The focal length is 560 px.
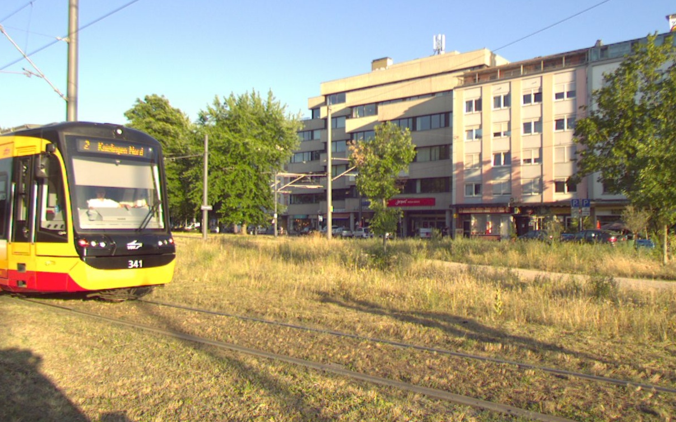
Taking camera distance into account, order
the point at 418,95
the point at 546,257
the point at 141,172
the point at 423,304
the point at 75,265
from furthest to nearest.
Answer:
the point at 418,95 > the point at 546,257 > the point at 141,172 > the point at 423,304 > the point at 75,265

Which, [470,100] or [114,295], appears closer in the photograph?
[114,295]

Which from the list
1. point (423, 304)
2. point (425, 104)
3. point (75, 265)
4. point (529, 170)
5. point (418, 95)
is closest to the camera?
point (75, 265)

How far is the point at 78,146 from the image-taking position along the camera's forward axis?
1079cm

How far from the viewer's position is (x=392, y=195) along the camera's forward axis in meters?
17.8

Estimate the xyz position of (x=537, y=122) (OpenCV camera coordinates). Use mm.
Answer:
(19749, -8521, 54949)

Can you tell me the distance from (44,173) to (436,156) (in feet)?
203

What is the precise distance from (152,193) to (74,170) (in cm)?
154

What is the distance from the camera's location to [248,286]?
13465mm

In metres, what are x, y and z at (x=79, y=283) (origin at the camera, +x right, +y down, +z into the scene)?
(-4.58, 1.25, 10.00)

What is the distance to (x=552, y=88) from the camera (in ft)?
177

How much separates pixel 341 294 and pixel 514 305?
360 centimetres

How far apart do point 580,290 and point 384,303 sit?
4709 mm

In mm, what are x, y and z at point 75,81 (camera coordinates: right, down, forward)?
(-8058, -3859, 17289)

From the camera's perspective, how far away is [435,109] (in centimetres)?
6925

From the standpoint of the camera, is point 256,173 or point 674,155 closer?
point 674,155

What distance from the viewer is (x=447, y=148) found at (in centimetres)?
6866

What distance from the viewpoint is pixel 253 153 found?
58593 millimetres

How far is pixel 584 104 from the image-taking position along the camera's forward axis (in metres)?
51.8

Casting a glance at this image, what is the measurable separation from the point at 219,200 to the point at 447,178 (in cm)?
2817

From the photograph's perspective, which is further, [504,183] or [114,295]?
[504,183]

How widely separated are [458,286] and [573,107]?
148ft

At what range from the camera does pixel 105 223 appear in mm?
10725
